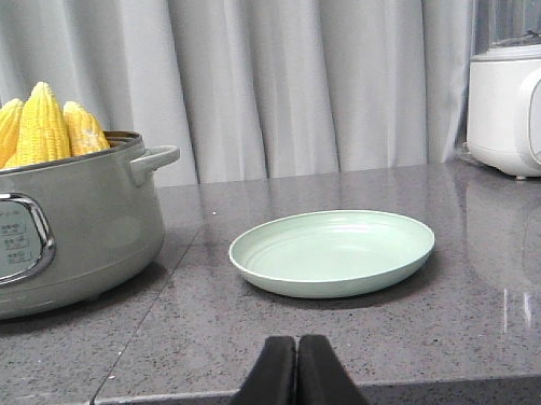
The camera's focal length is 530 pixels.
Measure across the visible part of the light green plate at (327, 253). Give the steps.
Physical span ≈ 18.6 cm
Opposite edges: (232, 261), (432, 246)
Span in the image = sqrt((432 - 232)^2 + (261 - 246)^2) = 201 px
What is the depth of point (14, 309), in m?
0.447
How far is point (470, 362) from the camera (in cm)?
35.4
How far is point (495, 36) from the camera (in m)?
0.842
